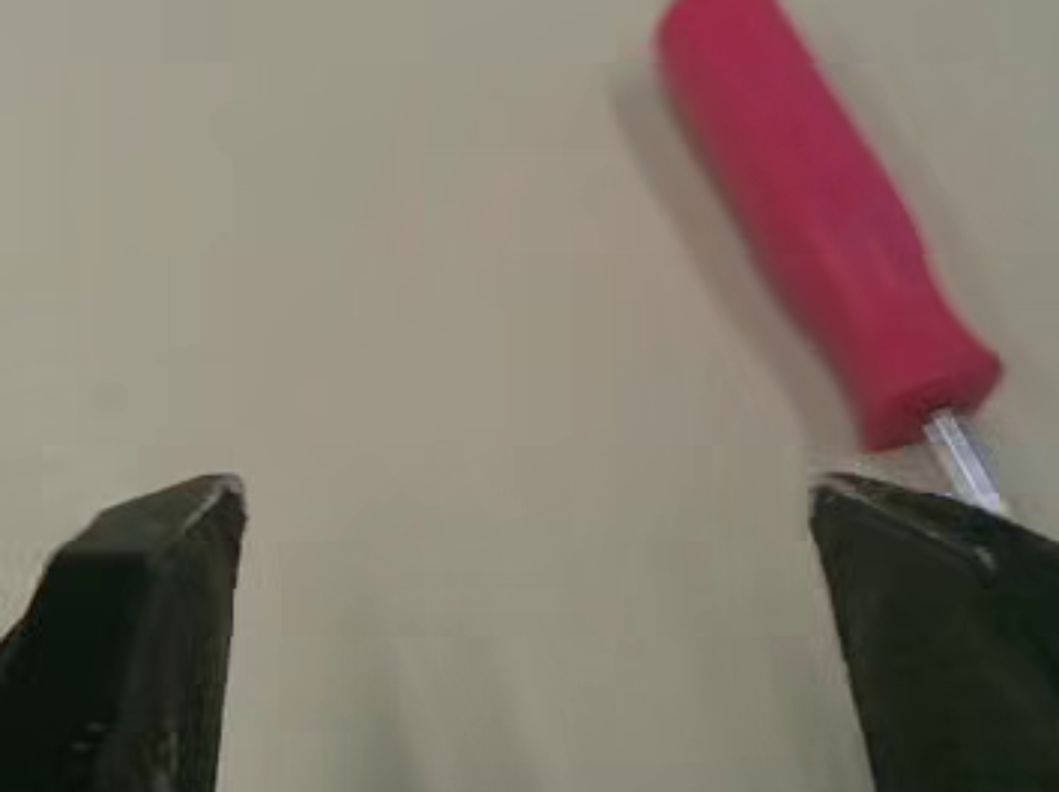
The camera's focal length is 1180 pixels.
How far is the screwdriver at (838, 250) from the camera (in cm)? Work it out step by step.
Actual size ≈ 2.3 cm
Edges: (771, 291), (910, 209)
Size in pixels = √((910 - 771)² + (291 - 209)²) = 161 px
Depth = focal length · actual size / size in pixels = 1180 · 2.3 / 161 = 16.9 cm
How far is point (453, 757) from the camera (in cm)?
14.2
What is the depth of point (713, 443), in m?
0.163
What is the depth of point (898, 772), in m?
0.083
